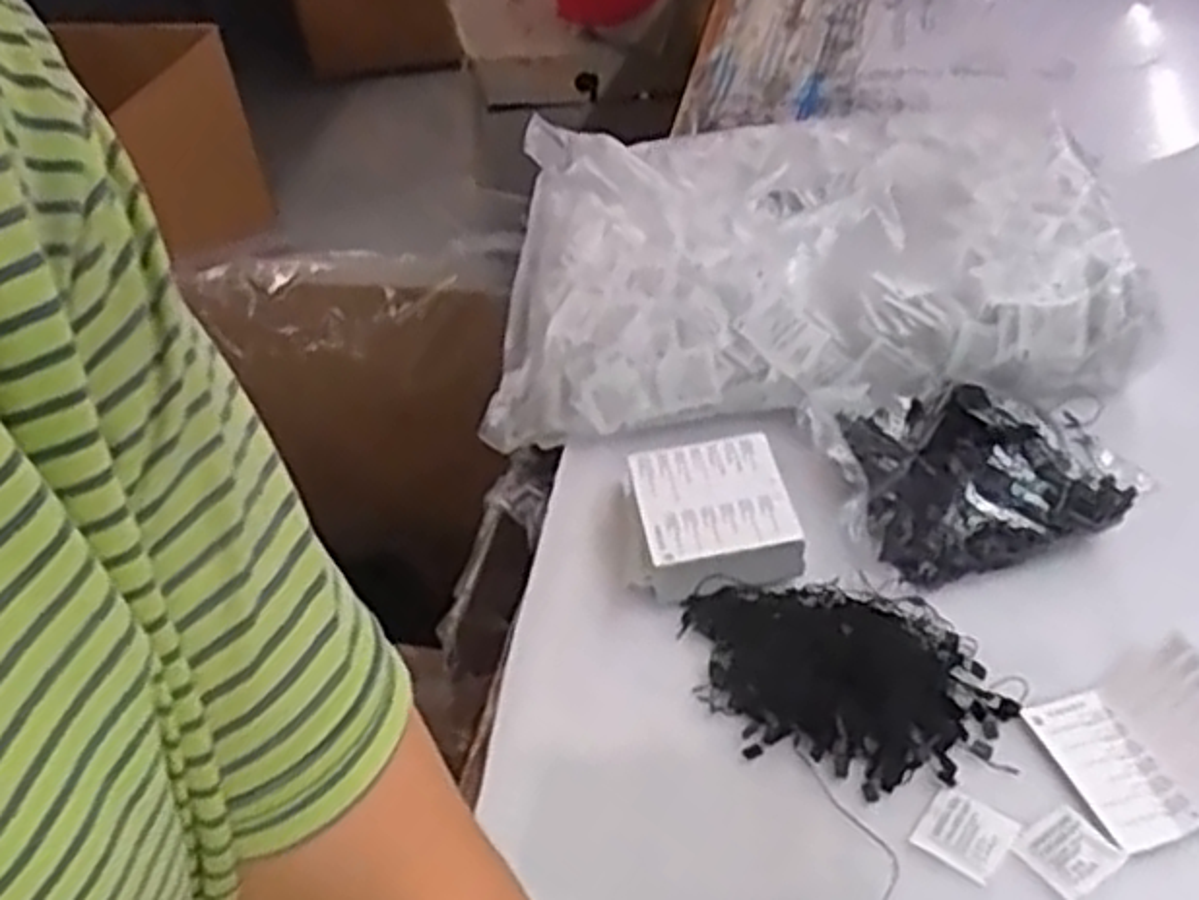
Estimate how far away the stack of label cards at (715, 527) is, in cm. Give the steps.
Edge pixels: (630, 536), (804, 535)
Physical span ≈ 10.7 cm
Span in pixels = √((804 − 630)² + (536 − 535)²) = 174 px
Focal length ≈ 1210 px
Distance from the camera = focal length × physical span / span in pixels = 1210 × 10.7 / 174 = 74.4 cm
